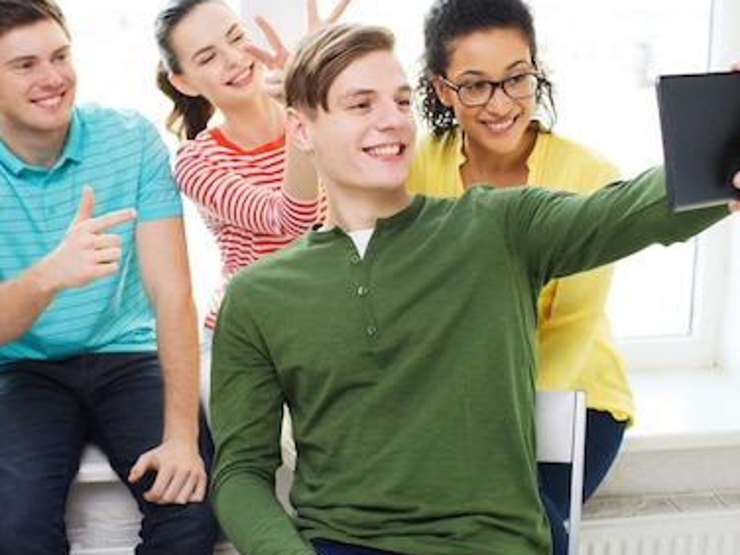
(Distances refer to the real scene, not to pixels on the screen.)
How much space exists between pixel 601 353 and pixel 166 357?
77 cm

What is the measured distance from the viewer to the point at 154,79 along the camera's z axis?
2303 millimetres

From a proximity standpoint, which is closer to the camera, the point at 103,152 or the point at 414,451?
the point at 414,451

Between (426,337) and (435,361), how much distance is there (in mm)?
34

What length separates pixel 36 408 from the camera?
193 cm

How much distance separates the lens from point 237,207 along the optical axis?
1953 millimetres

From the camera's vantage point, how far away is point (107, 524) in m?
2.00

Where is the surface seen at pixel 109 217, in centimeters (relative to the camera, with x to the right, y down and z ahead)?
(-38, -9, 164)

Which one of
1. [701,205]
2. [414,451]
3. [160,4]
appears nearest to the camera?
[701,205]

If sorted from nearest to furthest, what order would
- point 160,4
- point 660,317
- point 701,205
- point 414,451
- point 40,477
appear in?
point 701,205, point 414,451, point 40,477, point 160,4, point 660,317

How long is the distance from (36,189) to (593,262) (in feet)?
3.33

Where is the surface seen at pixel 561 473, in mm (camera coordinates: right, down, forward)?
(322, 330, 1939)

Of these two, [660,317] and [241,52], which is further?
[660,317]

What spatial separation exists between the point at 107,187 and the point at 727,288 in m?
1.46

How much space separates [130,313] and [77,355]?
0.14 meters

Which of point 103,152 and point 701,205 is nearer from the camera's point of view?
point 701,205

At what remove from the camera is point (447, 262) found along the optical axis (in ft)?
4.99

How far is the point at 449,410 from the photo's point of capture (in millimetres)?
1500

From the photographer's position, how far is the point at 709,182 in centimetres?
124

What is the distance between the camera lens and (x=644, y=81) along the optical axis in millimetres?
2578

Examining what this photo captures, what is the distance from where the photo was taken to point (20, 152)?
1983 mm

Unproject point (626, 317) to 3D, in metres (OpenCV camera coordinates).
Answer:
(0.60, 0.09, 2.67)

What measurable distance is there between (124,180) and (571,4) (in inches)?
43.4
